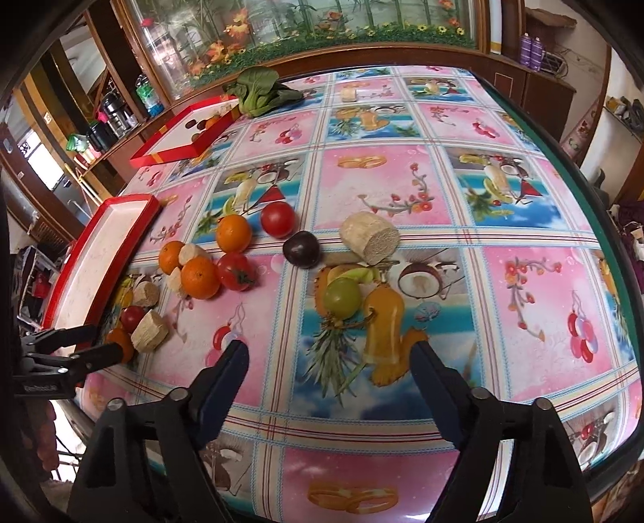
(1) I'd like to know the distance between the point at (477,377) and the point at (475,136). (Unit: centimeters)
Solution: 30.2
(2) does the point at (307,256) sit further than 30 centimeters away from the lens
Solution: no
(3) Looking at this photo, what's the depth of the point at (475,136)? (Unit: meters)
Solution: 0.253
